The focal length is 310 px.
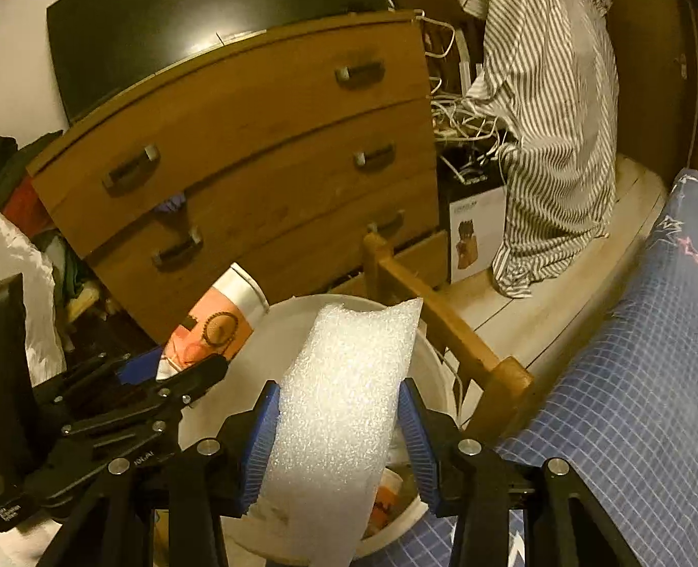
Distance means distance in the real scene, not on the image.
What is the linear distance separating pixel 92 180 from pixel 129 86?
0.26 meters

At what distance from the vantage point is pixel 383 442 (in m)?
0.11

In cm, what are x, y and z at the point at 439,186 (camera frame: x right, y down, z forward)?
(23.2, -25.3, 75.6)

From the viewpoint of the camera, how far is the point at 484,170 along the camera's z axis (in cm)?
77.6

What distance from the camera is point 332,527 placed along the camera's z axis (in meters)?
0.09

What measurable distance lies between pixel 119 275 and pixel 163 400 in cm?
47.8

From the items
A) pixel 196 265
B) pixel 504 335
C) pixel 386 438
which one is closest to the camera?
pixel 386 438

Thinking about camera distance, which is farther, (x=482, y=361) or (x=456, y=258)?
(x=456, y=258)

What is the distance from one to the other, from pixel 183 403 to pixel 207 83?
0.46 m

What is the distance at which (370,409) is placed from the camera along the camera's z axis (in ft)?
0.37

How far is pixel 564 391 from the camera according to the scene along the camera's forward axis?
0.737 feet

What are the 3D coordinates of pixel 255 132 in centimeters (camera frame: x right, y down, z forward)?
(-15.2, -25.4, 46.3)

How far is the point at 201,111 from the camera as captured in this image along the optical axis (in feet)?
1.30

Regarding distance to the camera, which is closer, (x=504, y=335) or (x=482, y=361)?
(x=482, y=361)

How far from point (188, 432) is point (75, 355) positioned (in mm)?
486

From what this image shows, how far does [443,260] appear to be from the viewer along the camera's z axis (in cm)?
88.1

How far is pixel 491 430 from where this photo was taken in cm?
23.1

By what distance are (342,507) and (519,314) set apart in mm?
910

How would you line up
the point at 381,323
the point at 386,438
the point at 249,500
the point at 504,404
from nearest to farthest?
1. the point at 249,500
2. the point at 386,438
3. the point at 381,323
4. the point at 504,404

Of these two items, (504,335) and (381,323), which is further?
(504,335)

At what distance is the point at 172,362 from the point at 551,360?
890mm

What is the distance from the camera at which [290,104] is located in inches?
18.24

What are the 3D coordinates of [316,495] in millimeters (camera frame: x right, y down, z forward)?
(-11, 76, 94)
